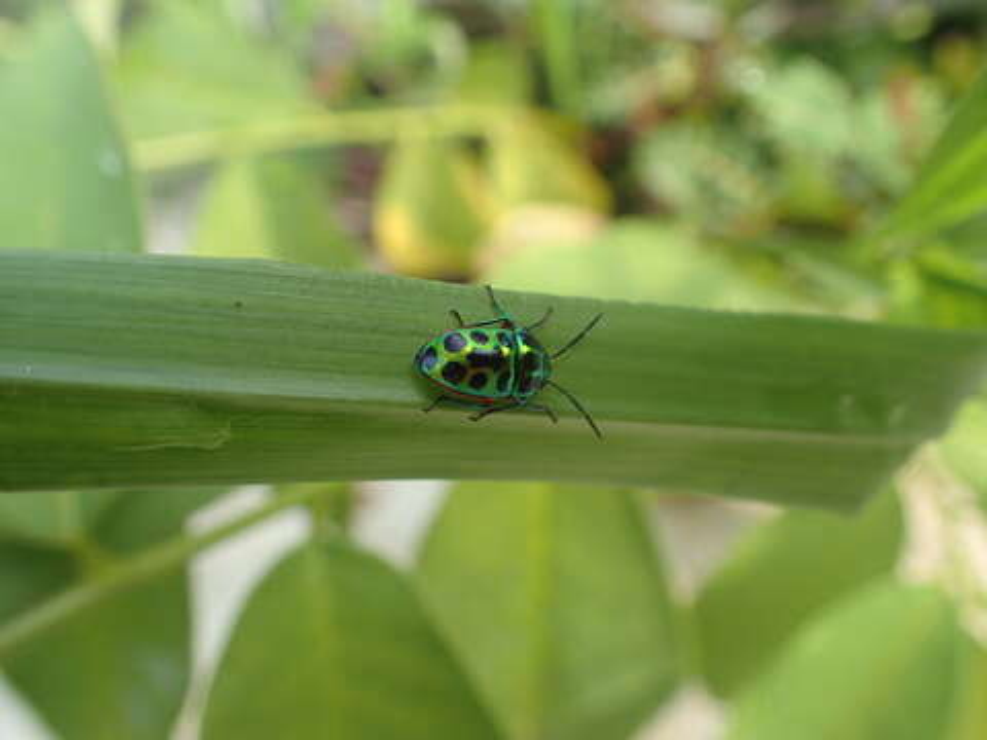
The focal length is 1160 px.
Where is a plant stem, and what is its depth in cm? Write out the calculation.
Location: (315, 134)
Endpoints: (134, 155), (504, 114)
Size in pixels = sqrt((504 - 134)**2 + (155 - 114)**2) = 372 px
True size ~ 6.3 cm
Depth = focal length * true size / size in pixels = 1160 * 6.3 / 372 = 19.6 cm
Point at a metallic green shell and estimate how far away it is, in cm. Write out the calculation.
Location: (486, 364)
Endpoints: (416, 358), (550, 368)
Size in pixels = sqrt((550 - 416)**2 + (368 - 358)**2) = 134 px
True size ~ 1.2 cm
Depth = focal length * true size / size in pixels = 1160 * 1.2 / 134 = 10.4 cm
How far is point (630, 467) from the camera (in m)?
0.102
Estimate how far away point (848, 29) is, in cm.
21.9
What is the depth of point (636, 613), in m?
0.137
